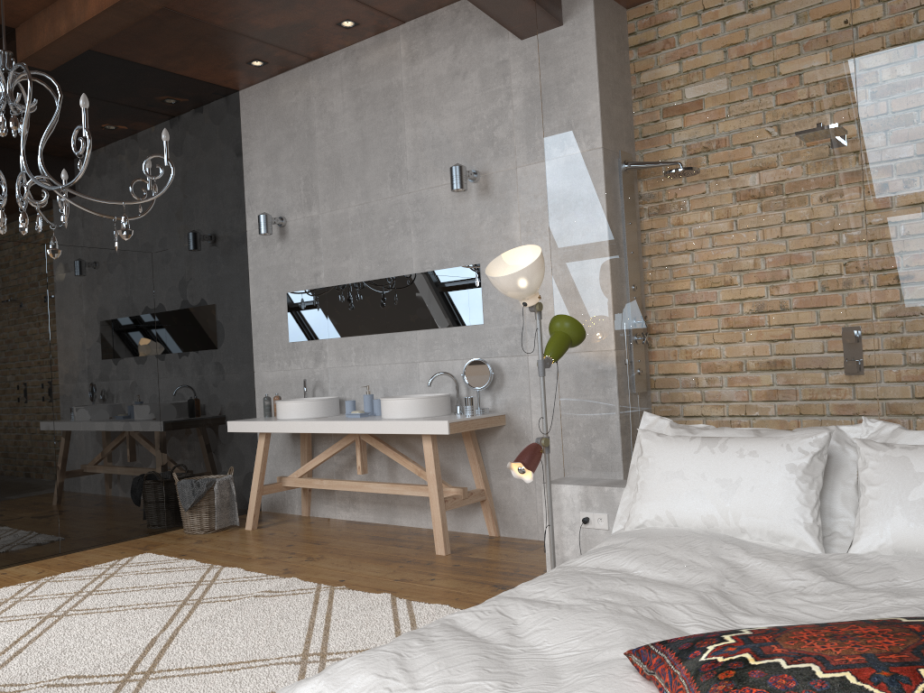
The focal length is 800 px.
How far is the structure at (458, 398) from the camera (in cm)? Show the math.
Endpoints: (428, 380), (462, 415)
Real size ≈ 30.4 cm
Apparent size = √((462 - 428)² + (415 - 380)²) = 49 px
Distance from the camera = focal length × real size / apparent size = 800 × 30.4 / 49 = 496.3 cm
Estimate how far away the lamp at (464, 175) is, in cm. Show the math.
Endpoints: (450, 177), (478, 177)
Real size ≈ 17.6 cm
Apparent size = 478 - 450 = 28 px
Distance from the camera = focal length × real size / apparent size = 800 × 17.6 / 28 = 502.9 cm
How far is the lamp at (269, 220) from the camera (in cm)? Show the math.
Endpoints: (257, 222), (286, 222)
Real size ≈ 21.5 cm
Apparent size = 286 - 257 = 29 px
Distance from the camera = focal length × real size / apparent size = 800 × 21.5 / 29 = 593.1 cm
